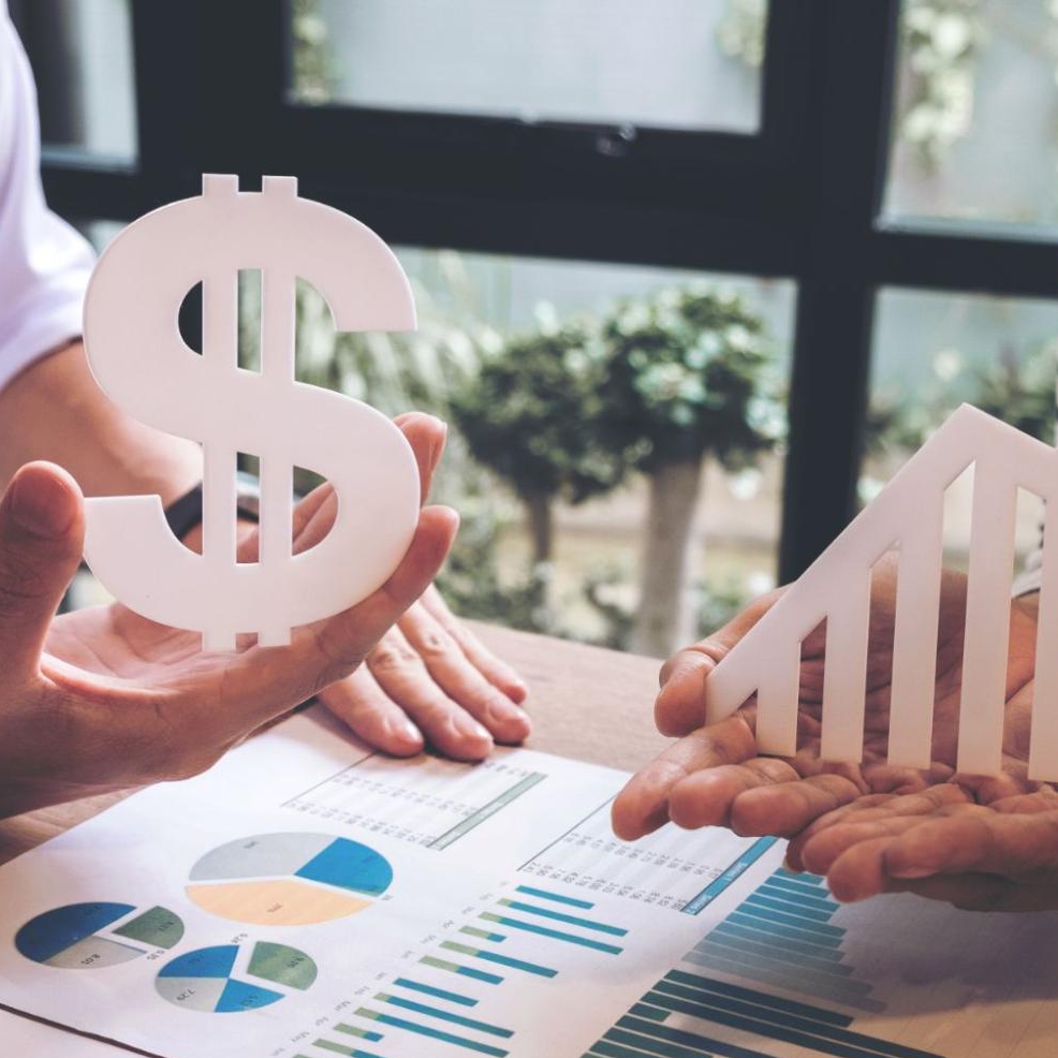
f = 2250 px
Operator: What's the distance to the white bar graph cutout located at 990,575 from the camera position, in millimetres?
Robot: 521 mm
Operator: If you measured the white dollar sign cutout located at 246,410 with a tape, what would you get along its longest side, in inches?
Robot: 4.4 in
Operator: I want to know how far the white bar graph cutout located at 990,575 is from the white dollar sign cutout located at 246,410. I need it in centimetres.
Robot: 17.9 cm
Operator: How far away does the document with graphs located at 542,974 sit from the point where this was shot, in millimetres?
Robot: 503 mm
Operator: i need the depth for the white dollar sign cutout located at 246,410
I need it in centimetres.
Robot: 53.3 cm
